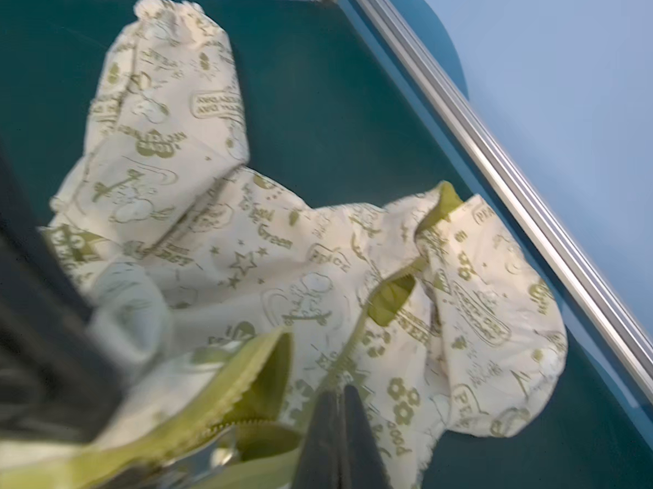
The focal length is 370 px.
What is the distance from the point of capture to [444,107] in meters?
0.51

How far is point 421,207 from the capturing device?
1.407 feet

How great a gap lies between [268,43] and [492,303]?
1.516ft

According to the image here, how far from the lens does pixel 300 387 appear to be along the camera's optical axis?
315mm

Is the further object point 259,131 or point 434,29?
point 434,29

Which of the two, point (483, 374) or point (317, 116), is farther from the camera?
point (317, 116)

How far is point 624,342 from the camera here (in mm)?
425

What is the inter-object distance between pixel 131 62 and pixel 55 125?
9.8 centimetres

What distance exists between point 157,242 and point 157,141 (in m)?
0.10

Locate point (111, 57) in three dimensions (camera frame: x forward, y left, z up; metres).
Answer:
(0.396, 0.241, 0.197)

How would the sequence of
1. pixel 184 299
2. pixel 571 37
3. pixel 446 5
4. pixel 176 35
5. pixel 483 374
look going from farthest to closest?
pixel 446 5 > pixel 176 35 > pixel 571 37 > pixel 483 374 > pixel 184 299

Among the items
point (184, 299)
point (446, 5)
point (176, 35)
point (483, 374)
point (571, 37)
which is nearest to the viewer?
point (184, 299)

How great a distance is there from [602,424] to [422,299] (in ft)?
0.89

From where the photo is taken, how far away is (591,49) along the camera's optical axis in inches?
15.33

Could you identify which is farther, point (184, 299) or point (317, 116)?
point (317, 116)

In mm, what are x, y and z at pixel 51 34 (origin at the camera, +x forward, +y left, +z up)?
(409, 321, 229)

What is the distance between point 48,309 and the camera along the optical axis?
70mm

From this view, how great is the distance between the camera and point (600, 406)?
1.513 feet

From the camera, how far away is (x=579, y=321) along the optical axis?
1.617 feet

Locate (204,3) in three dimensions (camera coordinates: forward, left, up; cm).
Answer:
(53.1, 18.8, 34.9)

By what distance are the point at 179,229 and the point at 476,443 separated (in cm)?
34.5

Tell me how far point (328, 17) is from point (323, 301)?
522 millimetres

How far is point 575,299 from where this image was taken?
49.1cm
